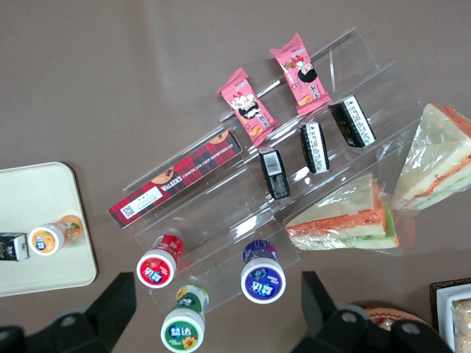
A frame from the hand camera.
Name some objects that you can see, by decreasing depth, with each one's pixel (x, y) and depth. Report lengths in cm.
1. white tray: [32, 196], 57.5 cm
2. clear plastic display rack: [214, 218], 56.5 cm
3. small black box: [13, 246], 56.2 cm
4. white tray: [445, 296], 54.7 cm
5. pink snack packet: [237, 92], 47.1 cm
6. pink snack packet: [308, 91], 46.8 cm
7. red plaid cookie box: [223, 148], 44.0 cm
8. white plastic bottle: [157, 268], 41.7 cm
9. small black box: [272, 166], 41.1 cm
10. small black box: [312, 138], 40.4 cm
11. small black box: [352, 121], 39.9 cm
12. white plastic bottle: [182, 329], 36.0 cm
13. white plastic bottle: [263, 279], 34.6 cm
14. wrapped sandwich: [437, 166], 32.7 cm
15. wrapped sandwich: [357, 215], 32.4 cm

